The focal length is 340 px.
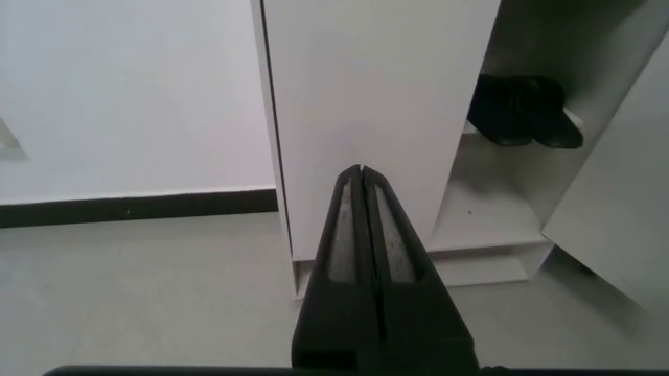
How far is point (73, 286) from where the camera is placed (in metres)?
0.687

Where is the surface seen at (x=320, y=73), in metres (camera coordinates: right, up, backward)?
(-0.012, 0.121, -0.349)

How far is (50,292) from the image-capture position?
0.677m

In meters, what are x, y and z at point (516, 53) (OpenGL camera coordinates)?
(0.341, 0.255, -0.625)

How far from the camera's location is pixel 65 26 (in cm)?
53.7

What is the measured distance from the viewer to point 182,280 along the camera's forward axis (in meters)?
0.696

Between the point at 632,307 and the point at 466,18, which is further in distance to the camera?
the point at 632,307

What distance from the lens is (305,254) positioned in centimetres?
54.1

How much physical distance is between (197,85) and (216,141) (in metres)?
0.122

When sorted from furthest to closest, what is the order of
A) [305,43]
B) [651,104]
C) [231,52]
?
[231,52] > [651,104] > [305,43]

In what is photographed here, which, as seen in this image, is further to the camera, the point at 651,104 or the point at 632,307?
the point at 632,307

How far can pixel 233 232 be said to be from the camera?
78.2 cm

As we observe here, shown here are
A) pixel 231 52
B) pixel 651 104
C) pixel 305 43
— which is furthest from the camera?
pixel 231 52

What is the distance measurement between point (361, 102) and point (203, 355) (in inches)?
19.83

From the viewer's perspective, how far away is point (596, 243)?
523 mm

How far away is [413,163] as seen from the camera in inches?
17.63

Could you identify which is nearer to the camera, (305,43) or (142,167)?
(305,43)

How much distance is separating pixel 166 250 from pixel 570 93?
0.819 m

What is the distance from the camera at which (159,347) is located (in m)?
0.599

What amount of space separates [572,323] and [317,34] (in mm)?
688

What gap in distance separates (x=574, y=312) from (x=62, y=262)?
1.049 m

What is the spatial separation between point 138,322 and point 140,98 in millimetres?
414

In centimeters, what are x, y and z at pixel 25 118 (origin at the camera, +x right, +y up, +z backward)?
(-56.6, 13.6, -63.0)
